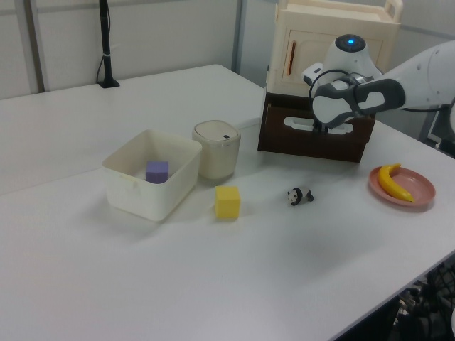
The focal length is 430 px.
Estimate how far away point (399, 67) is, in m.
0.81
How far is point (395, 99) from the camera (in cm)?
80.8
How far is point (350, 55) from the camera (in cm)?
97.1
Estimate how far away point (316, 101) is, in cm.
98.4
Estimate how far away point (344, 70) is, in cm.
100.7
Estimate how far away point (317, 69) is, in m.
1.13
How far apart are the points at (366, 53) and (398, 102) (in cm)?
21.8
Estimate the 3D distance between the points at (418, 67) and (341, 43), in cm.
24.7
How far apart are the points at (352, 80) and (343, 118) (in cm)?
9.4
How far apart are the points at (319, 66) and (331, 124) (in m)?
0.23
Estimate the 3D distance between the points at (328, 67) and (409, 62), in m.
0.26
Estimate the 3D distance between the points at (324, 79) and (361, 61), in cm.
11.8
